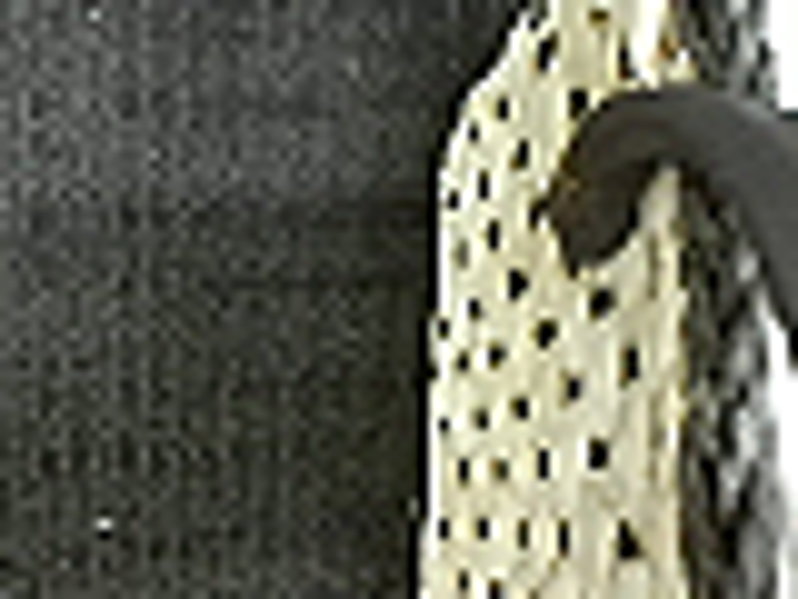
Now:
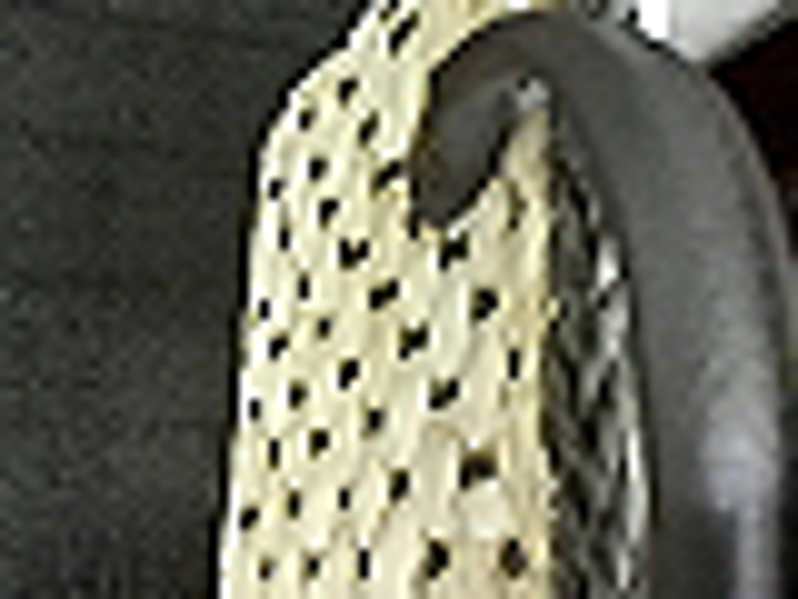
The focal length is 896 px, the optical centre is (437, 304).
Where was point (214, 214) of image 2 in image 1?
hidden
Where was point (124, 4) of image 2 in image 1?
hidden
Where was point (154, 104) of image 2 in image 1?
hidden
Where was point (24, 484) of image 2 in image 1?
out of view
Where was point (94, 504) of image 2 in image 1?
out of view
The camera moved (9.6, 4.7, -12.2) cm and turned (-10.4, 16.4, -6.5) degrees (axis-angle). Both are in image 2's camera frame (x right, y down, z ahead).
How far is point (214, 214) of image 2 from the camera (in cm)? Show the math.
Same point in image 1: hidden, so can't triangulate
Estimated depth: about 43.7 cm
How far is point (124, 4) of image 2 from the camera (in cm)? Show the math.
Same point in image 1: hidden, so can't triangulate
Estimated depth: about 41.6 cm
